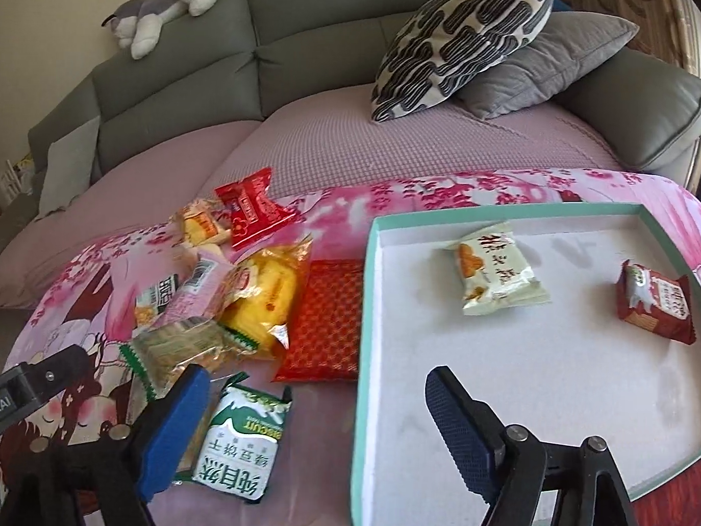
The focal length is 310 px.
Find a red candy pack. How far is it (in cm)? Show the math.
Position in the image: (253, 212)
Opposite edges: (240, 180), (268, 235)
Size in the image = sqrt((268 - 240)**2 + (235 - 180)**2) = 62 px
Actual size ~ 6.7 cm
Distance = focal length * actual size / size in the image = 310 * 6.7 / 62 = 33.5 cm
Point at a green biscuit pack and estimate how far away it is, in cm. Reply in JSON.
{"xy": [240, 446], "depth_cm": 15.2}
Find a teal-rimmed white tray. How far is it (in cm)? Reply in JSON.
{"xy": [363, 364], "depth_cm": 17.0}
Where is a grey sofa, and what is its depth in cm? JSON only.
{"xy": [186, 74], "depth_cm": 84.4}
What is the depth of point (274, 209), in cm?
32.1
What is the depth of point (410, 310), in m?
0.216
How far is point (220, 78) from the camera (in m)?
0.816
